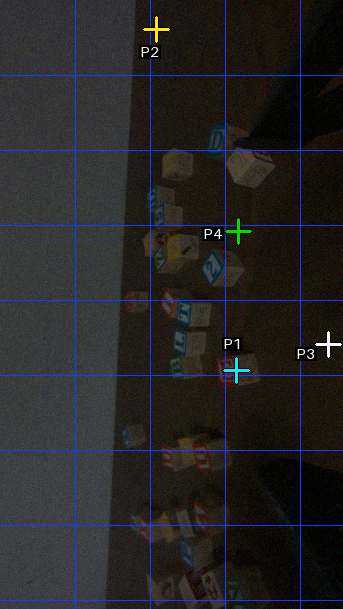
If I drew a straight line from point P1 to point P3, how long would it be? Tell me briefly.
roughly 8.8 cm
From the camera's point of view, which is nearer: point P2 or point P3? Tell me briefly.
Should be point P3.
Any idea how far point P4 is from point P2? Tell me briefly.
About 41.0 cm apart.
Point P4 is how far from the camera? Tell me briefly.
Approximately 34.1 cm.
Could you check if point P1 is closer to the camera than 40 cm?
yes
